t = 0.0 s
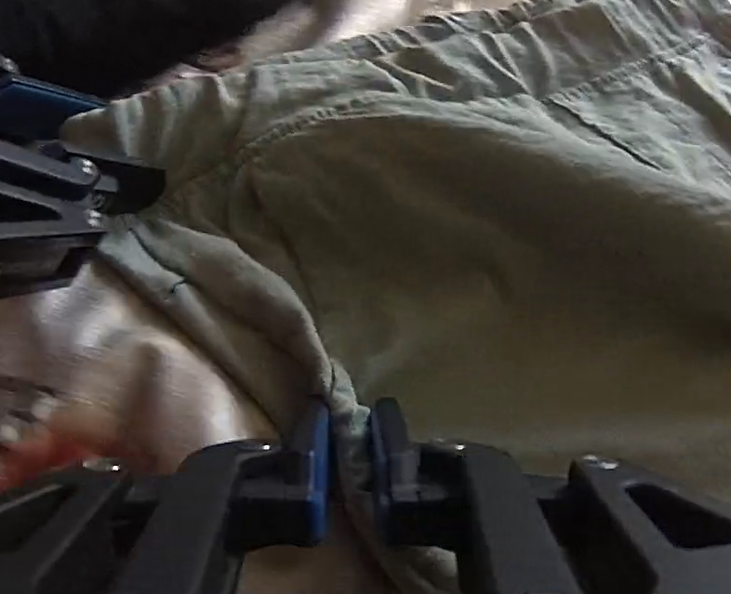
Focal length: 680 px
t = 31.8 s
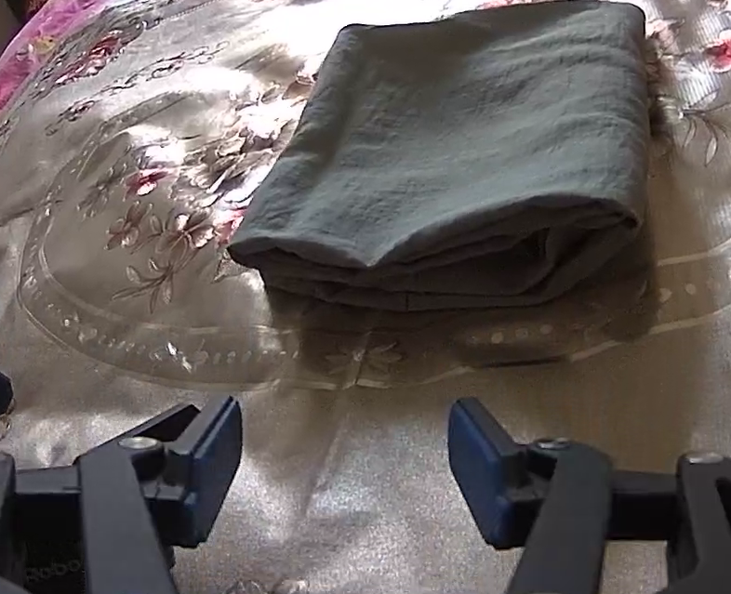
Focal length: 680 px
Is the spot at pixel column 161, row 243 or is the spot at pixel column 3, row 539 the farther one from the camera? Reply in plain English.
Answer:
The spot at pixel column 161, row 243 is the more distant one.
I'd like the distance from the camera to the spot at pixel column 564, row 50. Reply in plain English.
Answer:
Roughly 13.5 inches.
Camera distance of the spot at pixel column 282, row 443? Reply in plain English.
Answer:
That's 10.9 inches.
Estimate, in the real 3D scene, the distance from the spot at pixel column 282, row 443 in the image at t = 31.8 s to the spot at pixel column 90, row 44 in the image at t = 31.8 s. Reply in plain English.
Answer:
31.7 inches
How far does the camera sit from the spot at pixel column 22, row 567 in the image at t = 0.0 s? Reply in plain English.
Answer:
Estimated at 2.4 inches.
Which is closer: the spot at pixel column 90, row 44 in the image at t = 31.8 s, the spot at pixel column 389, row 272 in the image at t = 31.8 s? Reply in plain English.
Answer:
That's the spot at pixel column 389, row 272 in the image at t = 31.8 s.
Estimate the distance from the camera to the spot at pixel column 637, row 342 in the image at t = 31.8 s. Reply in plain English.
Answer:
Somewhere near 9.8 inches.
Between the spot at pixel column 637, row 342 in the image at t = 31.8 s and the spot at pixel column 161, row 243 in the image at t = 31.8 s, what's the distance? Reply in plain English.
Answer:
Around 11.5 inches.
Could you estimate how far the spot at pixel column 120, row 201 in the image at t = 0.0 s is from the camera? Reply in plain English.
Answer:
Around 6.9 inches.
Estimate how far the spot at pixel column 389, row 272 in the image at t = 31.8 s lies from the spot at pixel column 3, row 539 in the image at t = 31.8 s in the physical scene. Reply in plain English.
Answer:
9.4 inches
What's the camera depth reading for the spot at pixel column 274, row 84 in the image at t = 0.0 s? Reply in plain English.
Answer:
7.6 inches or so.
